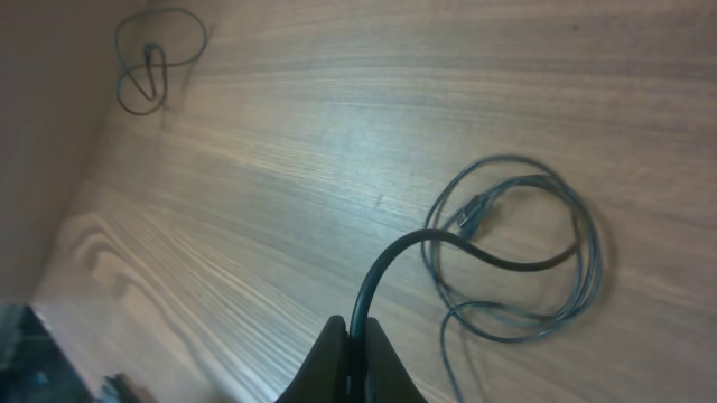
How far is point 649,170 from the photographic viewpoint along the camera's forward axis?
0.253 meters

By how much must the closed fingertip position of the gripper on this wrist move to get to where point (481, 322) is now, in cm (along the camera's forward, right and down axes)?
(19.4, 10.1, 6.3)

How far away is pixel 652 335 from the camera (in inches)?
9.17

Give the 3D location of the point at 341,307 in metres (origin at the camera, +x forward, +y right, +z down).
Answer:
(0.359, -0.014, 0.105)

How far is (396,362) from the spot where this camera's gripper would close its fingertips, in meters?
0.029

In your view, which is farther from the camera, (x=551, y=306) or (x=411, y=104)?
(x=411, y=104)

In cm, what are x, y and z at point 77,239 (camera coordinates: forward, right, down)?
(70.7, -54.5, 7.5)

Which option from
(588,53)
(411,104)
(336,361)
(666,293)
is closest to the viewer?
(336,361)

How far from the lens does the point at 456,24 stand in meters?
0.363

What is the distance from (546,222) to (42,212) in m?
0.908

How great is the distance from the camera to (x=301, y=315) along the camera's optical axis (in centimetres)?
38.2

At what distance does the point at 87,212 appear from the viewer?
71.0 cm

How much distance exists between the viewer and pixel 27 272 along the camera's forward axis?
74.4 cm

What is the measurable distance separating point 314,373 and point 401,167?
30.8 cm

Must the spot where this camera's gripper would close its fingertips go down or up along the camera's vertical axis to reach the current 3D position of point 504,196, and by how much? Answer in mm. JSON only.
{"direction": "up", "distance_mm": 38}

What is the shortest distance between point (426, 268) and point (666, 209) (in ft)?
0.577

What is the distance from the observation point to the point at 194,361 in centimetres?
45.4

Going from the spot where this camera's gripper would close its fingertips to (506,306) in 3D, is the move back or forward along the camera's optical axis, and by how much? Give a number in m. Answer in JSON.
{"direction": "forward", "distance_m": 0.187}

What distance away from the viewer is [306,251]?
39.9 cm

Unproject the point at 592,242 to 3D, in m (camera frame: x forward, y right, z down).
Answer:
(0.262, 0.172, 0.030)

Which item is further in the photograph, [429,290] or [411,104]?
[411,104]

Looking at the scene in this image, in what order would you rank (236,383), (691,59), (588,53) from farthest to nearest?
(236,383) > (588,53) > (691,59)

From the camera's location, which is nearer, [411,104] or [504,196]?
[504,196]

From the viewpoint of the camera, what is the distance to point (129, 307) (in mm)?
559

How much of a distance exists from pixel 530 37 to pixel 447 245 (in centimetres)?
19.9

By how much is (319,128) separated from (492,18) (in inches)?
8.32

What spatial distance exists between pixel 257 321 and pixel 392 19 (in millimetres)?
376
